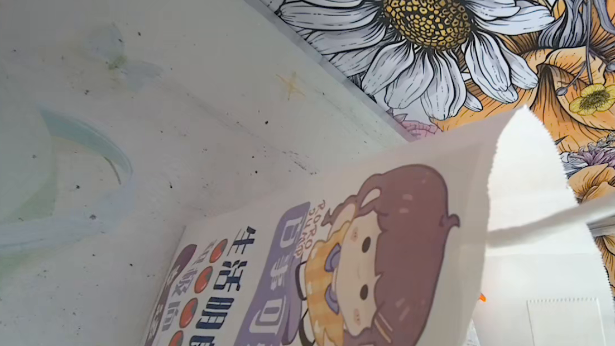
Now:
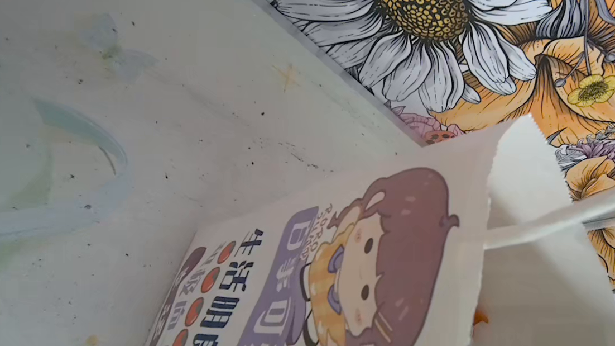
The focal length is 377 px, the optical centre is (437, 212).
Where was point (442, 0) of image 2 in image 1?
[445, 10]
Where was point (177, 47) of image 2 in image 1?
[182, 57]
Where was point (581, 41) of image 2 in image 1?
[583, 50]
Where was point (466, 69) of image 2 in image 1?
[468, 78]
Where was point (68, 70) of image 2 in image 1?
[75, 80]
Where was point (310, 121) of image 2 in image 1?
[313, 130]
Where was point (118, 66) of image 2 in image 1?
[124, 77]
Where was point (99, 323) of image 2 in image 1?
[102, 334]
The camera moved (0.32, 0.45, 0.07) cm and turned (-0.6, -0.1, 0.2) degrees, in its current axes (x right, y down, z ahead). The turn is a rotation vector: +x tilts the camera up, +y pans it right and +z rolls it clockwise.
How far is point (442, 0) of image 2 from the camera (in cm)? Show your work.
Same point in image 1: (445, 10)
Lens distortion: small, but non-square pixels can throw off triangulation
Depth by eye ≈ 41.9 cm
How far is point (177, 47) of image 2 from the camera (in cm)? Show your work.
Same point in image 1: (182, 57)
Lens distortion: small, but non-square pixels can throw off triangulation
Depth by eye ≈ 30.5 cm
